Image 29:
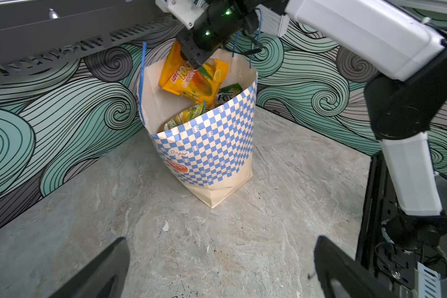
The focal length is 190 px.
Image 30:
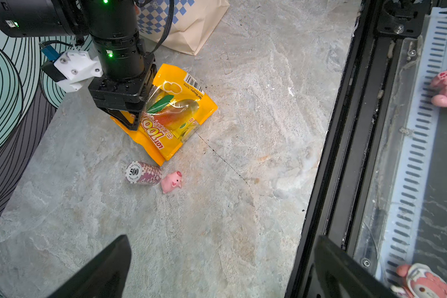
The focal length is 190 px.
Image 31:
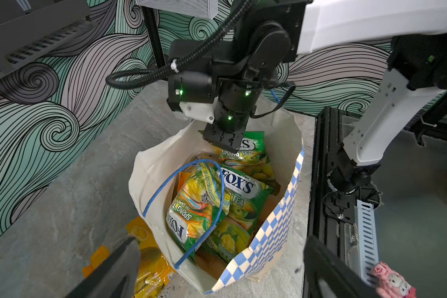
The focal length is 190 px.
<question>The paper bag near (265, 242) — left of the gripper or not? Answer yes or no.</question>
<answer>no</answer>
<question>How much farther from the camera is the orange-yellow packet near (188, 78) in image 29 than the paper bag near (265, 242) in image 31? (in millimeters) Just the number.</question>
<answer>199</answer>
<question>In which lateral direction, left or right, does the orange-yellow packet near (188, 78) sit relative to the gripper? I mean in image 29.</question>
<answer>left</answer>
